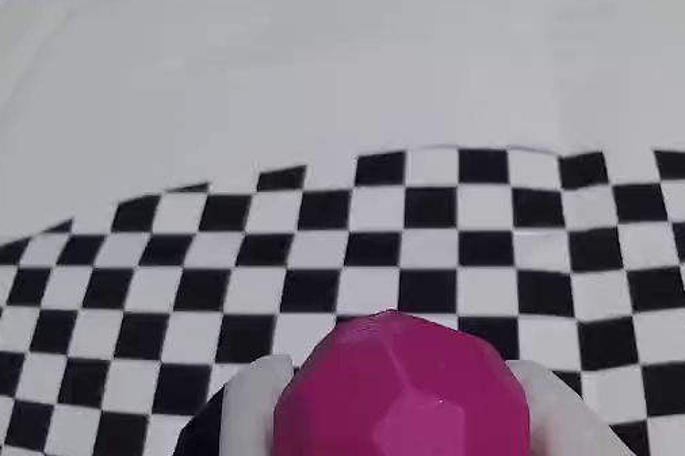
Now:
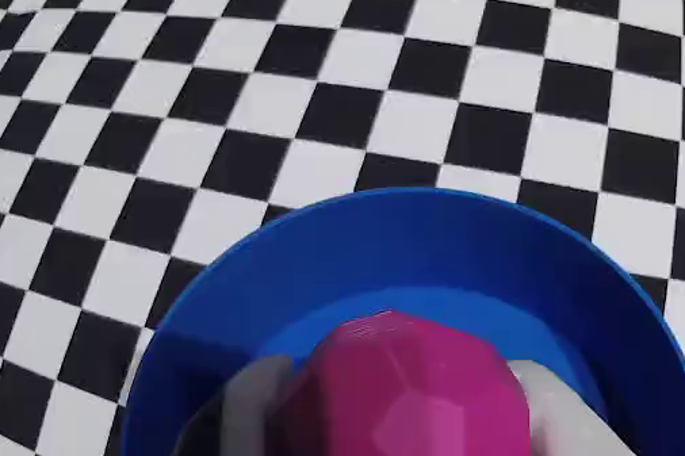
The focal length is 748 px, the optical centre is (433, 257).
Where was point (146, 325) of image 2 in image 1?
out of view
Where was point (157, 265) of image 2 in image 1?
out of view
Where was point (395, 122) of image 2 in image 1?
[160, 445]
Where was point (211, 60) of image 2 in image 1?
[27, 395]
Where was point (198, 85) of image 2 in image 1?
[21, 419]
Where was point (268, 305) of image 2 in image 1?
out of view
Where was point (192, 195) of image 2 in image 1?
out of view
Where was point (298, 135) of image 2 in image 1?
out of view
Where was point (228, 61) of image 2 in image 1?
[38, 396]
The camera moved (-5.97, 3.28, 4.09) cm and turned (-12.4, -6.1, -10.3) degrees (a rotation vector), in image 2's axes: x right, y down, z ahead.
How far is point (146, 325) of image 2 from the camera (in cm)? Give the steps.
Match in image 1: out of view, so can't triangulate
Depth ≈ 17.0 cm
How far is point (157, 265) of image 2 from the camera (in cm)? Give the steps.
Match in image 1: out of view, so can't triangulate
Depth ≈ 17.7 cm
